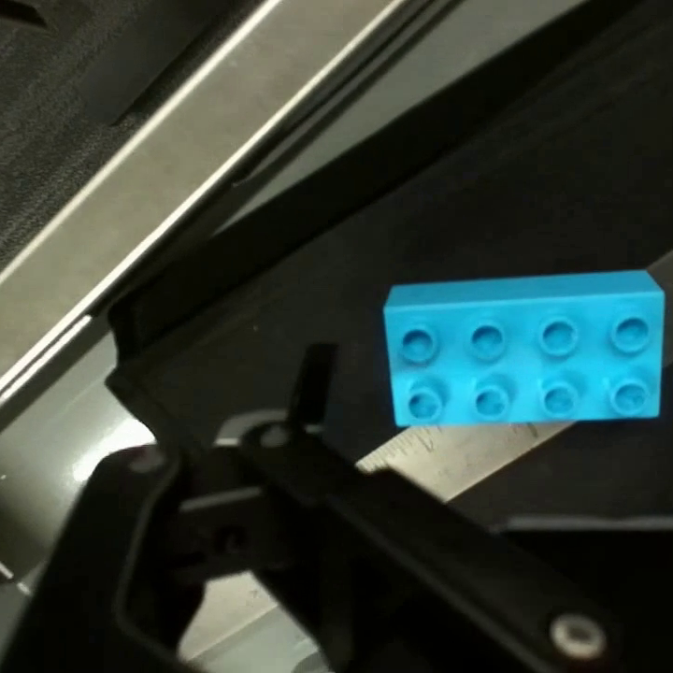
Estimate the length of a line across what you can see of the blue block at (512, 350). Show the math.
True size ≈ 6.0 cm
Edges: (388, 357), (661, 343)
Size in the image = √((661 - 388)² + (357 - 343)²) = 273 px
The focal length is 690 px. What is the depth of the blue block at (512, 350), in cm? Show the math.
Distance = focal length × true size / size in the image = 690 × 6.0 / 273 = 15.2 cm
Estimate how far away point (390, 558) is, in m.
0.082
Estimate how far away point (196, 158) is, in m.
0.180
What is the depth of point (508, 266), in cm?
20.2
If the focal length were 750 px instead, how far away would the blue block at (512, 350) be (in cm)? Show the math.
Distance = focal length × true size / size in the image = 750 × 6.0 / 273 = 16.5 cm
